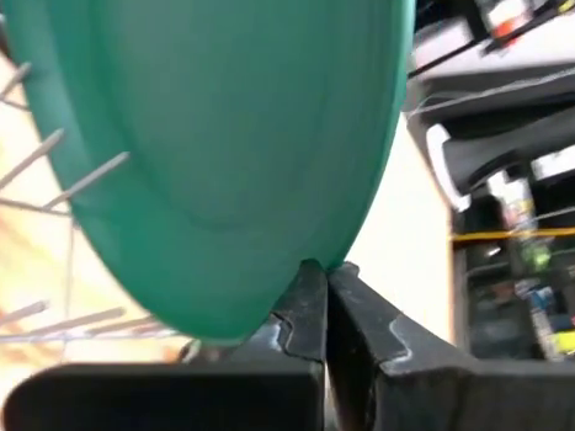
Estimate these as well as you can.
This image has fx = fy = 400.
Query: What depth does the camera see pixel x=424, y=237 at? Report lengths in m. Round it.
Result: Roughly 1.00 metres.
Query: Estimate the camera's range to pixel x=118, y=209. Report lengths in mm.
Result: It's 178 millimetres away.
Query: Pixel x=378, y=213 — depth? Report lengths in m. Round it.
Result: Its depth is about 0.80 metres.
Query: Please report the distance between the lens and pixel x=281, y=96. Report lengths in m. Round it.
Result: I'd say 0.12 metres.
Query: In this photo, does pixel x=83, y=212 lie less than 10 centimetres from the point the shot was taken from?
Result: no
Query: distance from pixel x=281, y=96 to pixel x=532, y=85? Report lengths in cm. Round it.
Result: 384 centimetres
